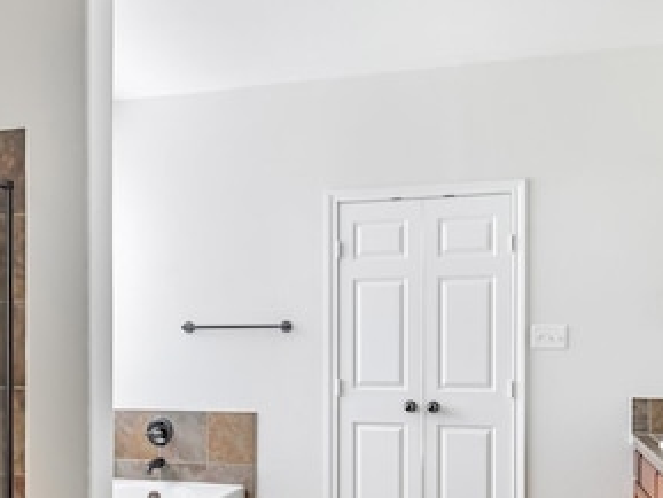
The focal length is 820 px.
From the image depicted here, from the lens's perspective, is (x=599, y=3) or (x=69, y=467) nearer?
(x=69, y=467)

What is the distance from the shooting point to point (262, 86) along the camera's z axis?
14.9 feet

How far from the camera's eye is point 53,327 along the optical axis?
2.64 meters

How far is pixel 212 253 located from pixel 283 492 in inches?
53.7

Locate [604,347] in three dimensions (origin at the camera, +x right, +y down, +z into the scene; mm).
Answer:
(1319, 485, 4024)

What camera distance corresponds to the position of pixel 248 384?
443cm

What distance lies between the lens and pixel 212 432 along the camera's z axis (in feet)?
14.6

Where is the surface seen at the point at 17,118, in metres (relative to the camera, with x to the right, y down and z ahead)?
(-1.05, -0.43, 2.71)

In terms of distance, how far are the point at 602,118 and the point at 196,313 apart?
7.69 ft

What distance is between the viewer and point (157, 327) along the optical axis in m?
4.60

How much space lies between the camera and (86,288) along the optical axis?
2624 mm

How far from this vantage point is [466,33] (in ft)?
12.6

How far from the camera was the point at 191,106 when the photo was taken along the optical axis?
465cm

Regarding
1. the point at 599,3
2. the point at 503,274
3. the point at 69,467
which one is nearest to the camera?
the point at 69,467

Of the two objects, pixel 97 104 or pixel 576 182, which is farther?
pixel 576 182

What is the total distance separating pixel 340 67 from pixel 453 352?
1.57 metres

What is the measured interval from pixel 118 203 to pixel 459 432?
232cm

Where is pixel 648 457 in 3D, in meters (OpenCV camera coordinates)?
(1.29, 0.86, 3.36)

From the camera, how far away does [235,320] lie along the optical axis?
14.7ft

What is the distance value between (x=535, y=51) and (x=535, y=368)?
1554mm

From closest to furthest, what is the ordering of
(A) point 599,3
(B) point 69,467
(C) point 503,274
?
(B) point 69,467, (A) point 599,3, (C) point 503,274

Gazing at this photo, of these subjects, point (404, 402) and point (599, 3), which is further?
point (404, 402)

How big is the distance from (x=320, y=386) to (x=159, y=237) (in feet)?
4.13
